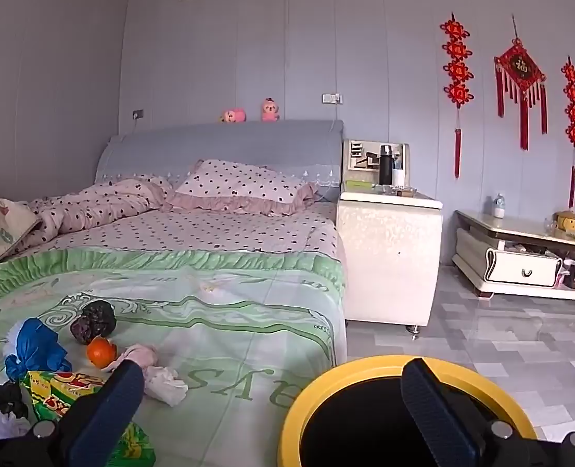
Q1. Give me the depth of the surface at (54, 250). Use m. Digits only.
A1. 0.82

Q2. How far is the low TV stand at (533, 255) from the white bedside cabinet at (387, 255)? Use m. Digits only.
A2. 1.19

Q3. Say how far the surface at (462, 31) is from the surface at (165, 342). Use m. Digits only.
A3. 2.88

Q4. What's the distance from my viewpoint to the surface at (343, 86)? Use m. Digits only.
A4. 2.25

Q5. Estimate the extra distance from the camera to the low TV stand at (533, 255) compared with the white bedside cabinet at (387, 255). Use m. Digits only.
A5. 0.31

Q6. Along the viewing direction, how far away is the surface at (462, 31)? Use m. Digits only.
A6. 1.94

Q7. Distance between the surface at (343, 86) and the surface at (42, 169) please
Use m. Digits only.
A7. 2.32

